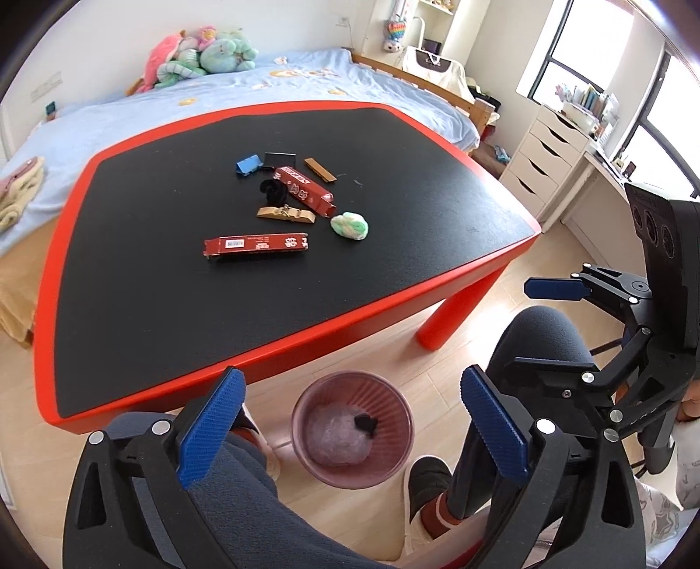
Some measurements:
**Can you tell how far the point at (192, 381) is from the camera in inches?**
6.2 in

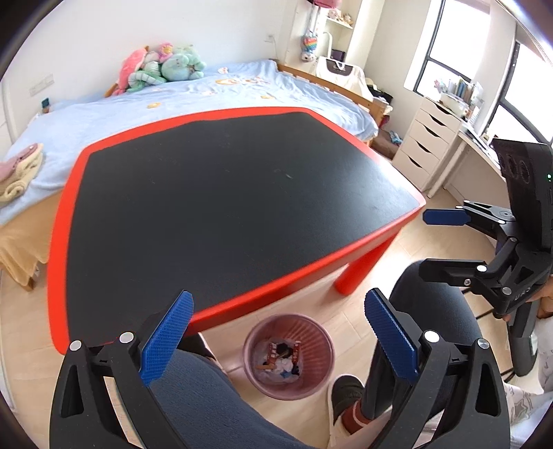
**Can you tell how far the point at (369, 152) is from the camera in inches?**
19.3 in

